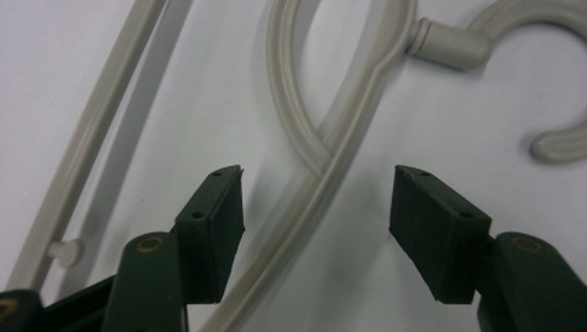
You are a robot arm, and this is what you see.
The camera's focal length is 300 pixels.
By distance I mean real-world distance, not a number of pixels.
The distance of point (25,54) from point (305,271) is about 6.2 in.
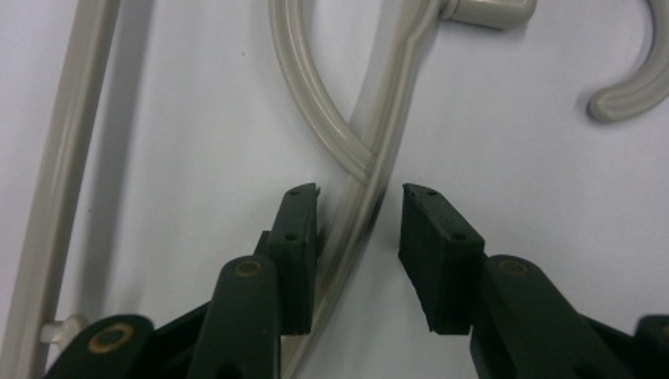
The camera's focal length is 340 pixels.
The distance of point (169,313) from point (478,354) is about 3.7 in.
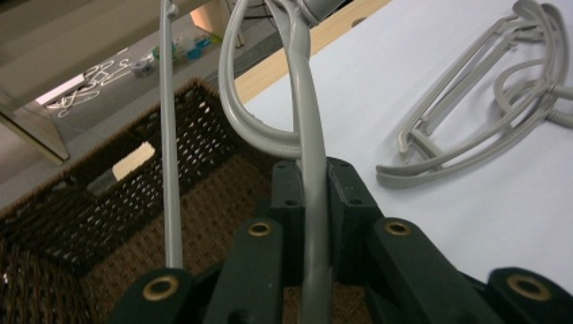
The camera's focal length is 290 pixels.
The distance of point (518,309) from point (257,236) is about 2.0 in.
